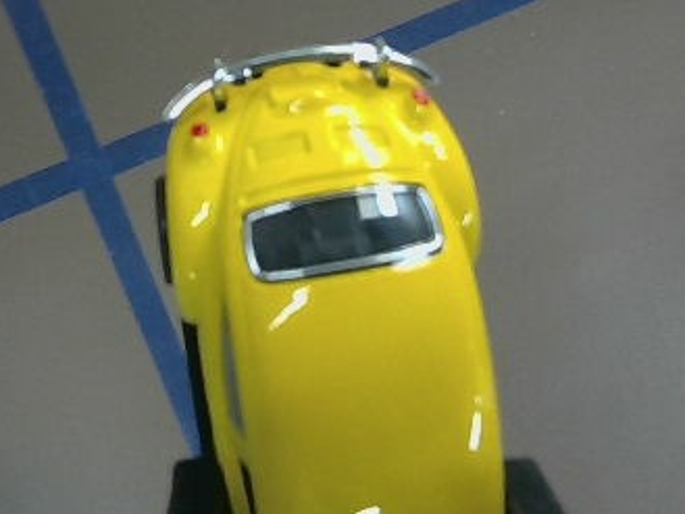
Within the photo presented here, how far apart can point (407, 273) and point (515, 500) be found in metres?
0.04

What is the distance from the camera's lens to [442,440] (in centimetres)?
12.5

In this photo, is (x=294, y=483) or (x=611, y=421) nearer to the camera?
(x=294, y=483)

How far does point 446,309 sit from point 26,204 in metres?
0.19

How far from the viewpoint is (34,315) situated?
0.29 m

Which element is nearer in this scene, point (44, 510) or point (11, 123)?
point (11, 123)

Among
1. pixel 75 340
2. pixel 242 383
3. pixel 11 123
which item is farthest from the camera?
pixel 75 340

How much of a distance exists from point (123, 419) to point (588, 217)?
0.17 metres

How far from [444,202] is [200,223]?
0.107 feet

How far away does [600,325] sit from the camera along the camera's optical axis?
0.36 metres

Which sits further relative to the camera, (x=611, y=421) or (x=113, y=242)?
(x=611, y=421)

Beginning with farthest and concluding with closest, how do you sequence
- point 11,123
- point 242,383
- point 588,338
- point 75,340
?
point 588,338, point 75,340, point 11,123, point 242,383

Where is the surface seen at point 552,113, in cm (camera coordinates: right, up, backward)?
(7.1, 4.9, -33.1)

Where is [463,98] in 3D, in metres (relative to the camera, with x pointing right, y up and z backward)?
(0.040, 0.052, -0.319)

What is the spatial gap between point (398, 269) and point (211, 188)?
2.8cm

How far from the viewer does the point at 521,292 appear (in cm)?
34.5

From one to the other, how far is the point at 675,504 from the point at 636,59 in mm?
174

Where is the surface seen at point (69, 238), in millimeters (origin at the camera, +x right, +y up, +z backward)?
(-82, 5, -288)

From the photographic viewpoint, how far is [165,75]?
0.935ft

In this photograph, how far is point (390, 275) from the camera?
122 mm

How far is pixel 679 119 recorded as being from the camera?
0.35 m

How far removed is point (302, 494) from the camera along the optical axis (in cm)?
12.3

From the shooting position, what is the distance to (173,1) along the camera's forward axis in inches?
11.02
